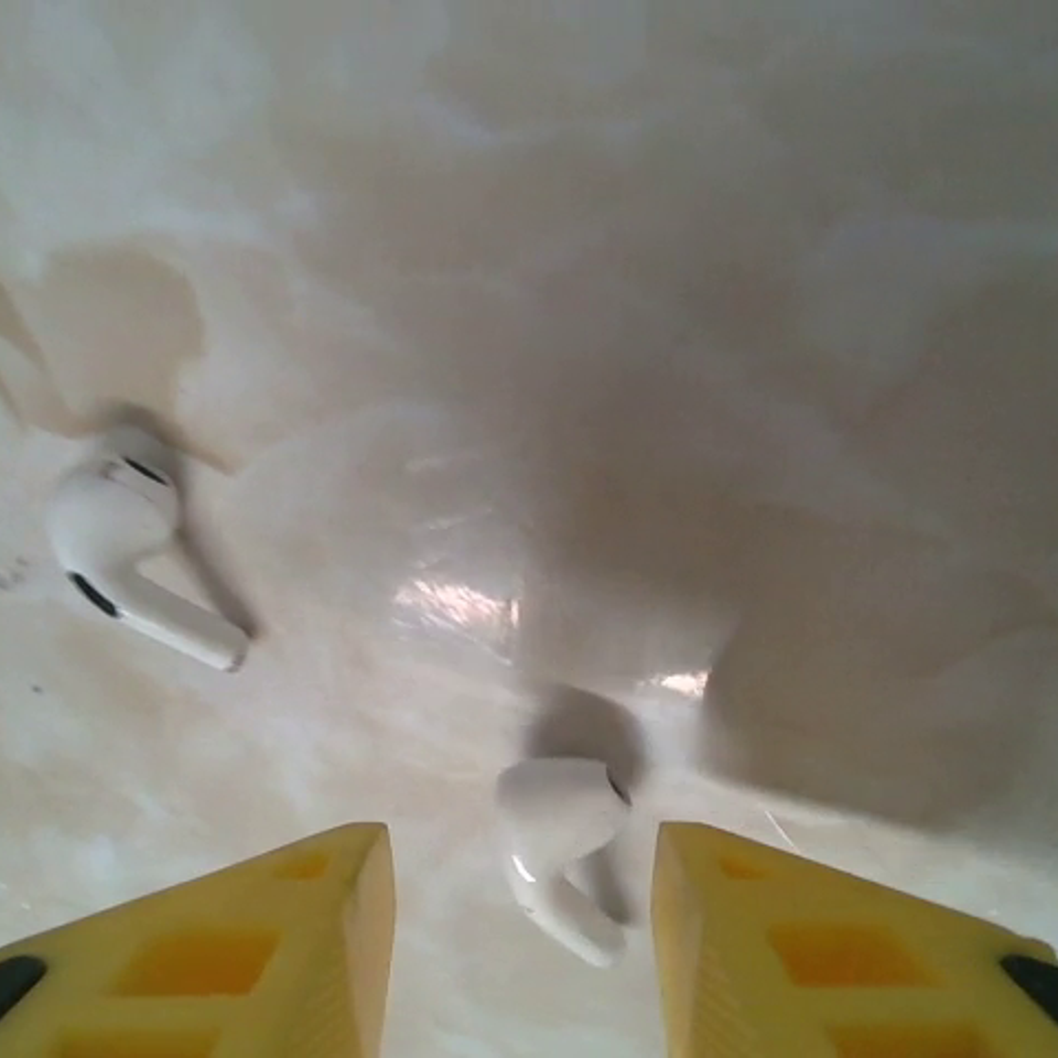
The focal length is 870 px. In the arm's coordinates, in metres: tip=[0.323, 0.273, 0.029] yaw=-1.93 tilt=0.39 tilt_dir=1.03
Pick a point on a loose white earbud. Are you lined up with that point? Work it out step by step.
Loose white earbud: at (560, 847)
Spot straight below the gripper: (551, 816)
Error right in the picture ~ 0.001 m
Error up in the picture ~ -0.004 m
Picture right, in the arm's axes = (cos(yaw), sin(yaw)) = (cos(-1.93), sin(-1.93)) = (-0.352, -0.936)
Picture up, in the arm's axes = (-sin(yaw), cos(yaw)) = (0.936, -0.352)
Move = error right * picture right + error up * picture up = 0.001 * (-0.352, -0.936) + (-0.004) * (0.936, -0.352) = (-0.004, 0.000) m
New position = tip + move = (0.323, 0.273) + (-0.004, 0.000) = (0.319, 0.273) m
Distance to move = sqrt((-0.004)**2 + 0.000**2) = 0.004 m
Lined up (within 0.02 m)? 0.004 < 0.02, so yes
